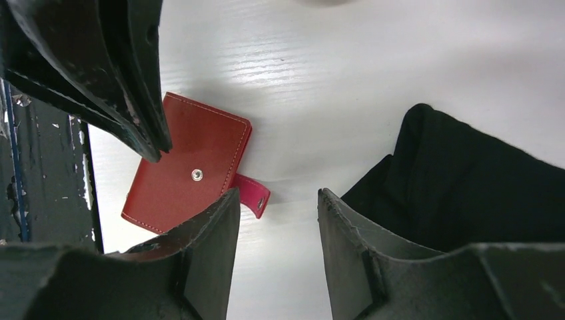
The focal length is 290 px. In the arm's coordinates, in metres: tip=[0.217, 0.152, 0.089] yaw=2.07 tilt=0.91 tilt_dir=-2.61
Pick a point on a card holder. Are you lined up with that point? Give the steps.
Card holder: at (179, 185)
Going straight down, the gripper lands at: (283, 183)
Offset right in the image: about -0.077 m
Offset up in the image: about 0.000 m
Image right, in the arm's axes = (cos(yaw), sin(yaw)) = (cos(2.07), sin(2.07)) = (-0.479, 0.878)
Image up, in the arm's axes = (-sin(yaw), cos(yaw)) = (-0.878, -0.479)
Move = offset right * image right + offset up * image up = -0.077 * (-0.479, 0.878) + 0.000 * (-0.878, -0.479) = (0.037, -0.068) m
New position = tip + move = (0.217, 0.152) + (0.037, -0.068) = (0.254, 0.084) m
Length of the move = sqrt(0.037^2 + (-0.068)^2) = 0.077 m
Lined up (within 0.02 m)? 0.077 >= 0.02, so no
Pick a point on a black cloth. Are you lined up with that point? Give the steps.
Black cloth: at (462, 190)
Going straight down, the gripper lands at: (283, 183)
Offset right in the image: about 0.127 m
Offset up in the image: about -0.003 m
Image right, in the arm's axes = (cos(yaw), sin(yaw)) = (cos(2.07), sin(2.07)) = (-0.479, 0.878)
Image up, in the arm's axes = (-sin(yaw), cos(yaw)) = (-0.878, -0.479)
Move = offset right * image right + offset up * image up = 0.127 * (-0.479, 0.878) + (-0.003) * (-0.878, -0.479) = (-0.058, 0.113) m
New position = tip + move = (0.217, 0.152) + (-0.058, 0.113) = (0.159, 0.265) m
Length of the move = sqrt((-0.058)^2 + 0.113^2) = 0.127 m
Lined up (within 0.02 m)? 0.127 >= 0.02, so no
